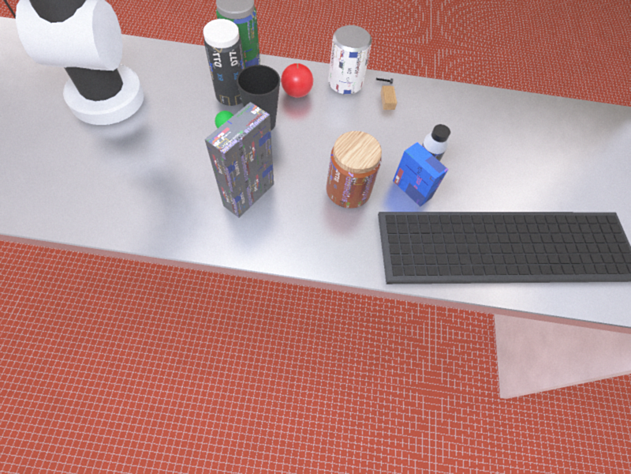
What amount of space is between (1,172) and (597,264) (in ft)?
3.395

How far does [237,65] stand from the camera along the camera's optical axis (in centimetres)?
72.0

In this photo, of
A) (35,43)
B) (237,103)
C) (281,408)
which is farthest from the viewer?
(281,408)

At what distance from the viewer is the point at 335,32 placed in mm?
755

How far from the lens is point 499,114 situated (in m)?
0.833

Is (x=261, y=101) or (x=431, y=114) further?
(x=431, y=114)

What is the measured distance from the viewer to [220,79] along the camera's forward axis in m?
0.738

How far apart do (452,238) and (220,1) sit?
0.593 meters

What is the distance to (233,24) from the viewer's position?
690 mm

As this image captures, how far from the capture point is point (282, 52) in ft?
6.625

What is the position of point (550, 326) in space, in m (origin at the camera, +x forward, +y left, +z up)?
(1.104, -0.649, -0.247)

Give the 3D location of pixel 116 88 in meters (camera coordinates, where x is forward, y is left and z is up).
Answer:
(0.744, 0.371, 0.277)

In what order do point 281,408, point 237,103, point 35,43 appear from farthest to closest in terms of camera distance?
point 281,408, point 237,103, point 35,43

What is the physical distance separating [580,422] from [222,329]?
121.8cm

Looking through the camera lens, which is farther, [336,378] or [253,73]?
[336,378]

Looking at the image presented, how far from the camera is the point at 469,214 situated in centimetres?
69.9

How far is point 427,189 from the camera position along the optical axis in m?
0.670

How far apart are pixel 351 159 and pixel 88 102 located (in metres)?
0.509

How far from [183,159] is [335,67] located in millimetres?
345

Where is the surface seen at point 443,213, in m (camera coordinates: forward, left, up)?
(0.697, -0.224, 0.041)

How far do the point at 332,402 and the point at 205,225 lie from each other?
2.799ft

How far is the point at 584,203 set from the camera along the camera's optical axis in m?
0.741
